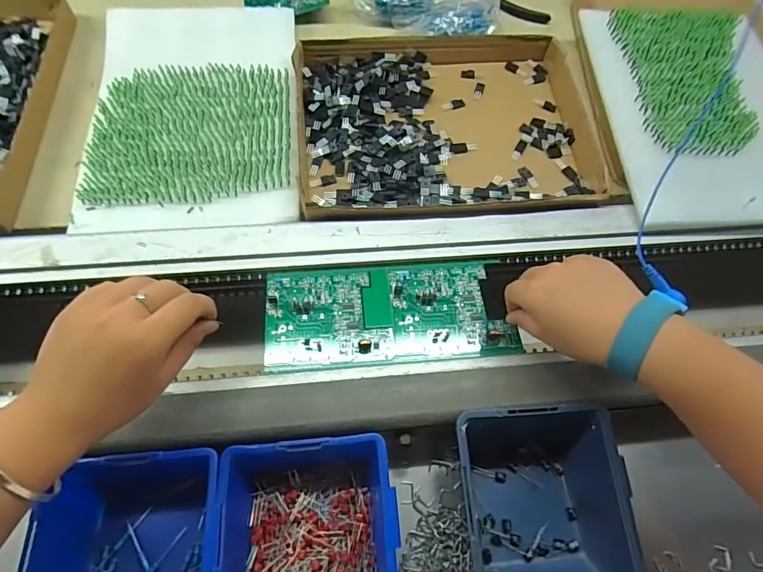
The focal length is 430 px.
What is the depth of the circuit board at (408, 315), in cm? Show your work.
Endpoints: (264, 346), (518, 330)
Actual span: about 22.6 cm
Span in pixels = sqrt((518 - 264)^2 + (346 - 330)^2) = 255 px
Depth = focal length * actual span / span in pixels = 430 * 22.6 / 255 = 38.1 cm
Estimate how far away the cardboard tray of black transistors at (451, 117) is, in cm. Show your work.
Endpoints: (299, 133), (590, 121)
Actual span: about 31.7 cm
Span in pixels = sqrt((590 - 299)^2 + (133 - 121)^2) = 291 px
Depth = focal length * actual span / span in pixels = 430 * 31.7 / 291 = 46.8 cm
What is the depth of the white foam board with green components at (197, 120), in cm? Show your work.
Endpoints: (79, 161), (296, 161)
Actual span: about 23.1 cm
Span in pixels = 296 - 79 = 217 px
Depth = focal length * actual span / span in pixels = 430 * 23.1 / 217 = 45.8 cm
